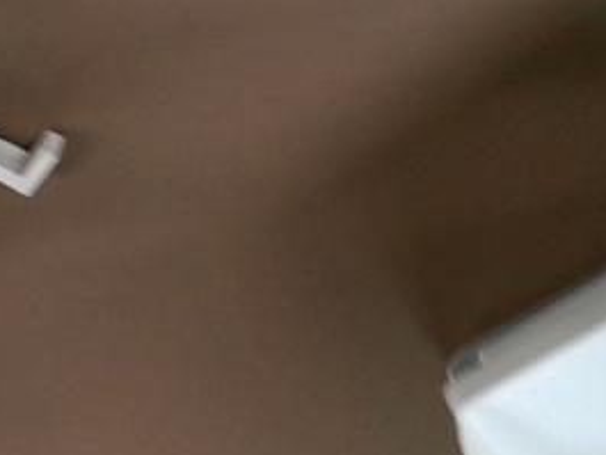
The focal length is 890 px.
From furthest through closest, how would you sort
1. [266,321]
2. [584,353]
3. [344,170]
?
[266,321] → [344,170] → [584,353]

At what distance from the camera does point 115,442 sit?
0.492m

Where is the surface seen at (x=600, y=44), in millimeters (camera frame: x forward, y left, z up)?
(438, -136, 86)

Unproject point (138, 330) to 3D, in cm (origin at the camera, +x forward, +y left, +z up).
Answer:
(46.4, 8.7, -5.4)

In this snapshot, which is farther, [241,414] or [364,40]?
[241,414]

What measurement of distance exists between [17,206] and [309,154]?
0.146 metres

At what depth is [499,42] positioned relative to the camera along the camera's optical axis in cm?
42.9

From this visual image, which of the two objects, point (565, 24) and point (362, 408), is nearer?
point (565, 24)

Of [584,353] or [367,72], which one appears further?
[367,72]

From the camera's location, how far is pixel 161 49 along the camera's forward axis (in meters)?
0.402

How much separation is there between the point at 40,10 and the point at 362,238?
196mm

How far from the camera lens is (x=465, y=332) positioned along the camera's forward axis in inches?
19.53

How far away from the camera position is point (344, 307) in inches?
18.79

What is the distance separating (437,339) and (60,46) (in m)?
0.252

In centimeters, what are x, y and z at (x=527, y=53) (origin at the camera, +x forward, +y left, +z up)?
(43.4, -10.2, 8.1)

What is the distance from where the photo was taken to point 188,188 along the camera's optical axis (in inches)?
17.10

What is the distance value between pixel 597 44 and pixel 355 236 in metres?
0.144

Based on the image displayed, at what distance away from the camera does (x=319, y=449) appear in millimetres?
515

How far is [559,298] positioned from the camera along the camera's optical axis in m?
0.493

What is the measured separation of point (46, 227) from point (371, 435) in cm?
21.8

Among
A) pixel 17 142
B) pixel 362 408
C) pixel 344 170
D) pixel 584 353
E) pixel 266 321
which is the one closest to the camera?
pixel 584 353

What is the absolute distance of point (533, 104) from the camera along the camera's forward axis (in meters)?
0.446

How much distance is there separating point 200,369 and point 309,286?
0.246 feet
